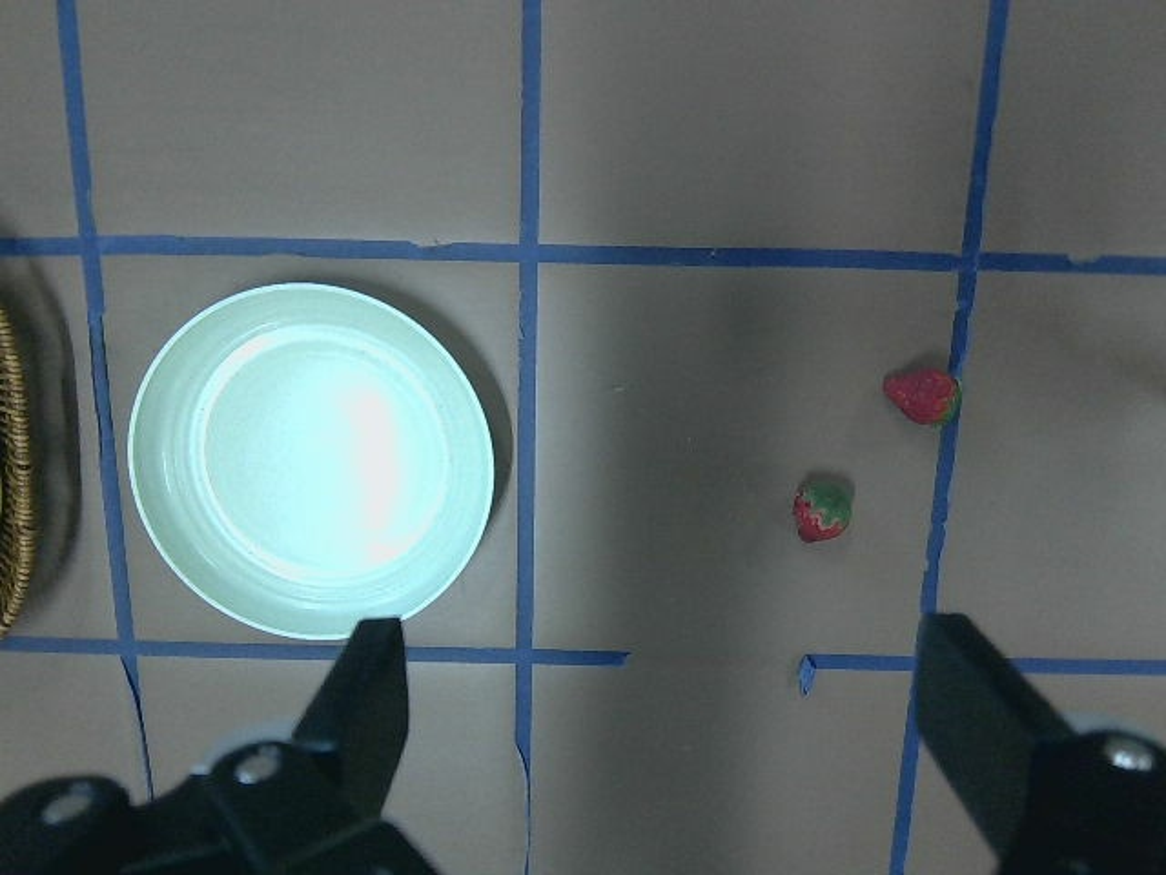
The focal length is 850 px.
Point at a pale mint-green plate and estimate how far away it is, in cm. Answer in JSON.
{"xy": [314, 456], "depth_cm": 48.1}
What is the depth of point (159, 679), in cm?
51.5
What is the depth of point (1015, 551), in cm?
49.7
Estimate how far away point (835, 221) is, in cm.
45.7
